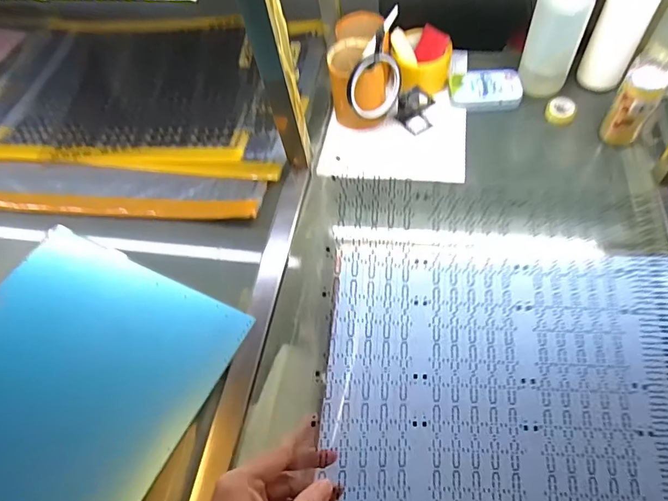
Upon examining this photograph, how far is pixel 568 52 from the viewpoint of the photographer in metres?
0.606

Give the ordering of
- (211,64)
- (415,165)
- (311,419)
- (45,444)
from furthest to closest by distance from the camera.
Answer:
1. (211,64)
2. (45,444)
3. (415,165)
4. (311,419)

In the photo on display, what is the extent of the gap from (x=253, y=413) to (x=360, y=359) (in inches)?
6.38

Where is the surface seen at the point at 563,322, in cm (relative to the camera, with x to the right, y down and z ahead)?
(21.5, 6.8, 38.0)

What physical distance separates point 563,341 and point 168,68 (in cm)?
80.6

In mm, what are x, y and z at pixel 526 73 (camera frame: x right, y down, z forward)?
(306, -281, 648)

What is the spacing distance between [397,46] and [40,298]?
662 mm

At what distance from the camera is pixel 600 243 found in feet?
1.306

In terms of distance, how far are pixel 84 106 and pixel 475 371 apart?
2.567ft

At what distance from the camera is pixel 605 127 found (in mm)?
587

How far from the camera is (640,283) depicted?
38.4cm

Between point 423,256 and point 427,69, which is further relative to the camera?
point 427,69

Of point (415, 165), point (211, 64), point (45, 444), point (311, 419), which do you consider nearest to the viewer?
point (311, 419)

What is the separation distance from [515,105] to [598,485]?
1.748 ft

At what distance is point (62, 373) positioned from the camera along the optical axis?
0.717m

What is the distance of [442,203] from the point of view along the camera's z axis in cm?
41.9

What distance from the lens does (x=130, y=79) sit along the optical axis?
805 mm

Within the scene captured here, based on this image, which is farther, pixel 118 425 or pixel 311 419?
pixel 118 425

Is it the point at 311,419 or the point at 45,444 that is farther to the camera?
the point at 45,444

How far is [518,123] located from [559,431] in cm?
51.5

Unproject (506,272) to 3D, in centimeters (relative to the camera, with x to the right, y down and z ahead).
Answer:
(16.8, 2.2, 39.8)

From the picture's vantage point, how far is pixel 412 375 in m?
0.372

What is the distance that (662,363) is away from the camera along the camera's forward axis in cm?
36.3
